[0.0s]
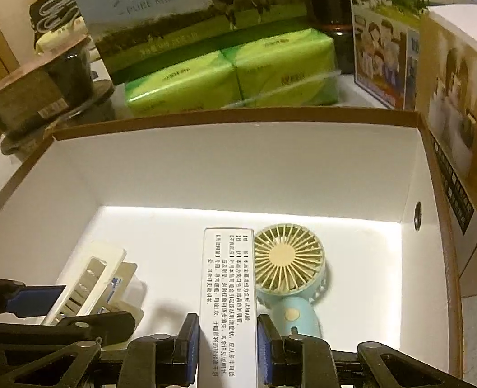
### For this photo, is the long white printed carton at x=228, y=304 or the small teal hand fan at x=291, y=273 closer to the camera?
the long white printed carton

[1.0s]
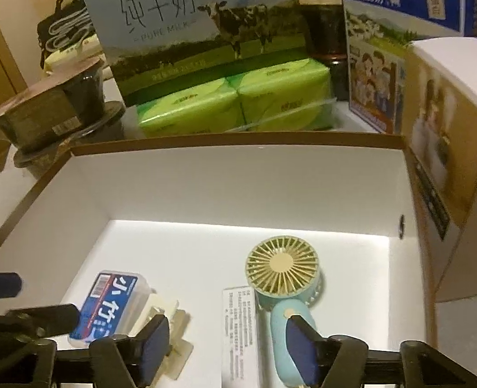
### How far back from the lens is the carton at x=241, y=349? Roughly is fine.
22 cm

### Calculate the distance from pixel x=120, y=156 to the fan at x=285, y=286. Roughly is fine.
21 cm

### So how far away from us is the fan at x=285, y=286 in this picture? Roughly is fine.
26 cm

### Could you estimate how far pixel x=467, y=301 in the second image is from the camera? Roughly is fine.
24 cm

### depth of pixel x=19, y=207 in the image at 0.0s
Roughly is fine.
27 cm

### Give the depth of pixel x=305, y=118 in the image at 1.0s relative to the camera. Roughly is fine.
46 cm

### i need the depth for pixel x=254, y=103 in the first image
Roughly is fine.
41 cm

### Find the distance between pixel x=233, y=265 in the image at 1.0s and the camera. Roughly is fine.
33 cm

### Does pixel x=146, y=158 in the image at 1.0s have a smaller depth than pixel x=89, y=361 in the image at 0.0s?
no

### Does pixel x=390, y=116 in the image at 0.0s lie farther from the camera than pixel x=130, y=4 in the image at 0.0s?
no

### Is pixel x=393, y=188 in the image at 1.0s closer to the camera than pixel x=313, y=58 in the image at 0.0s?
yes

